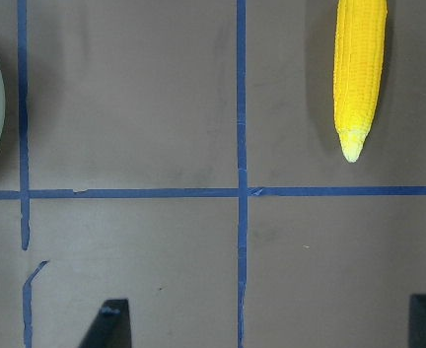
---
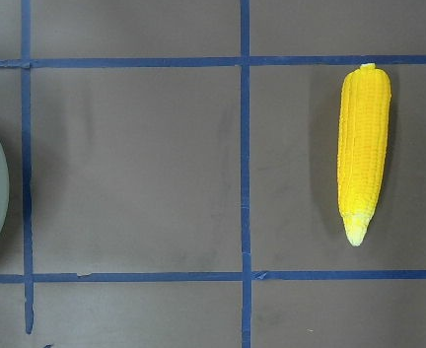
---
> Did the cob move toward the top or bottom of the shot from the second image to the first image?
top
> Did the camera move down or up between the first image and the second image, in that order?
up
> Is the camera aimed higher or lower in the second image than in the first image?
higher
